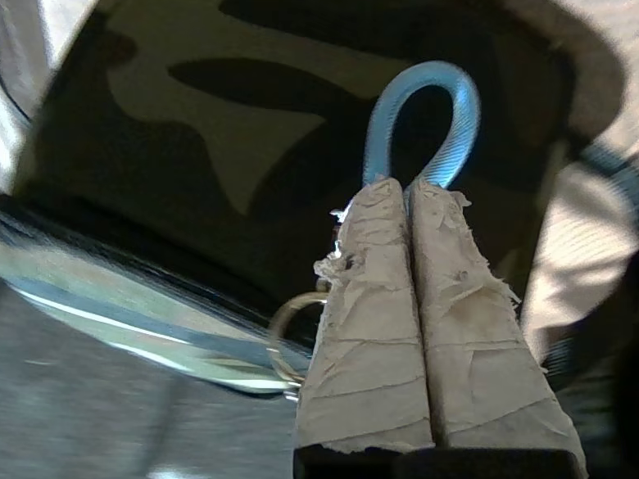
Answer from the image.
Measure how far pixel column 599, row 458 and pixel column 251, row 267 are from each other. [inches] ~15 in
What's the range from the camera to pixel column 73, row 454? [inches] ~27 in
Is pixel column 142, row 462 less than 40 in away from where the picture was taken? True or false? true
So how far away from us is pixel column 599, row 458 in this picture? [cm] ~42 cm
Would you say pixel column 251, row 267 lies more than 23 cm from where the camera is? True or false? false
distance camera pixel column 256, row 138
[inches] ~7 in
